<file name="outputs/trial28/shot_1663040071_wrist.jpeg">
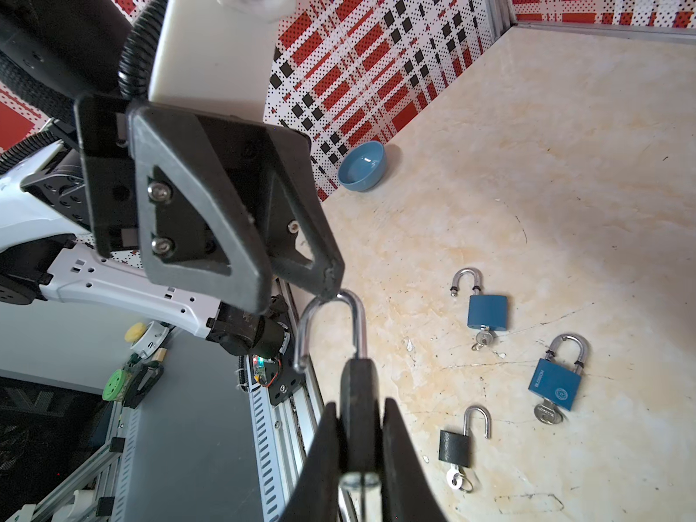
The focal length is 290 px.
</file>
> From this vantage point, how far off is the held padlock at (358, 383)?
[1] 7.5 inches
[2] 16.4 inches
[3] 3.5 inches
[3] 3.5 inches
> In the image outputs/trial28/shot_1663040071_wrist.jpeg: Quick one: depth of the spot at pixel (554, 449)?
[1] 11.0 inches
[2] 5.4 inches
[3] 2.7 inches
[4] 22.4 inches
[1] 11.0 inches
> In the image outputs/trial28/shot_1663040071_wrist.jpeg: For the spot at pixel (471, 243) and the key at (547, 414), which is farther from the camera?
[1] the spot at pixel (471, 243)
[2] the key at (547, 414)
[1] the spot at pixel (471, 243)
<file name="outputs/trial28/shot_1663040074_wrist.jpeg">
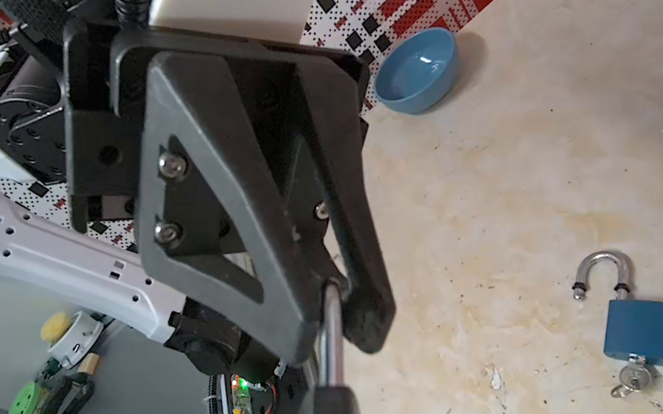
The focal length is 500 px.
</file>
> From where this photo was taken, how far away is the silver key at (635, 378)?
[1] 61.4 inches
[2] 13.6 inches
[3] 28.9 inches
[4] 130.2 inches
[2] 13.6 inches
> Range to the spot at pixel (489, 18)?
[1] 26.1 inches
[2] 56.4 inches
[1] 26.1 inches
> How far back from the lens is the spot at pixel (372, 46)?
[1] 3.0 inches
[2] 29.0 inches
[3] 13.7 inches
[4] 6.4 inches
[2] 29.0 inches
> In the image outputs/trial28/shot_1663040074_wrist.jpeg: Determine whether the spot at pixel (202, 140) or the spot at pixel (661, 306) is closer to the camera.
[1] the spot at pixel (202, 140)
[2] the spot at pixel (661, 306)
[1] the spot at pixel (202, 140)
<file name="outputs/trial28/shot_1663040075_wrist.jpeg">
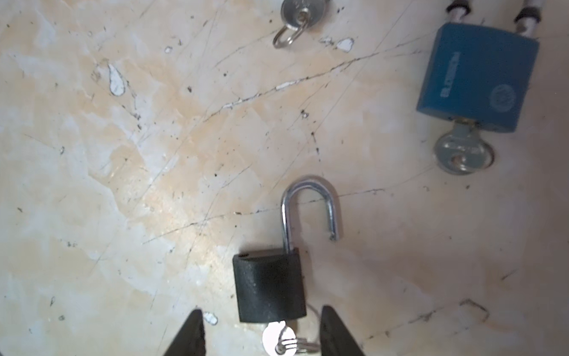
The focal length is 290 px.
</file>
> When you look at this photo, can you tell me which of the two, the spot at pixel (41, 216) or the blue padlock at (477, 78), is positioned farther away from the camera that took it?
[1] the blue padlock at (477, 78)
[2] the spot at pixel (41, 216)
[2] the spot at pixel (41, 216)
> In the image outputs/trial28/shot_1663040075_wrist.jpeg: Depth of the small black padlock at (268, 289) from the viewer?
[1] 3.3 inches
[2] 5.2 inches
[2] 5.2 inches
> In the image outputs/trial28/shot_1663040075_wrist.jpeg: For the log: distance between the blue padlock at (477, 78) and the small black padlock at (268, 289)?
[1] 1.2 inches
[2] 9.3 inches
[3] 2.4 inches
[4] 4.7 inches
[4] 4.7 inches
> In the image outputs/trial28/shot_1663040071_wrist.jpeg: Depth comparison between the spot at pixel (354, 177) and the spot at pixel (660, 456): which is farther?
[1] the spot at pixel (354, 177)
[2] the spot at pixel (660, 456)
[1] the spot at pixel (354, 177)
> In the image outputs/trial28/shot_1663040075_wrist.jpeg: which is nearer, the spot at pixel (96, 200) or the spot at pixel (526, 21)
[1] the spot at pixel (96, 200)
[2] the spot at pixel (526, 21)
[2] the spot at pixel (526, 21)
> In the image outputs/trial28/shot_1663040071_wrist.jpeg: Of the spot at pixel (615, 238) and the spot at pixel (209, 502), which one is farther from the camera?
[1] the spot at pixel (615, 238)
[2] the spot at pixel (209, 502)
[2] the spot at pixel (209, 502)
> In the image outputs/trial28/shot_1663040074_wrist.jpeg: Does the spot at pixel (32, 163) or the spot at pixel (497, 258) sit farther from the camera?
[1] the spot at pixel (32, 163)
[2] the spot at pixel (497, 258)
[2] the spot at pixel (497, 258)
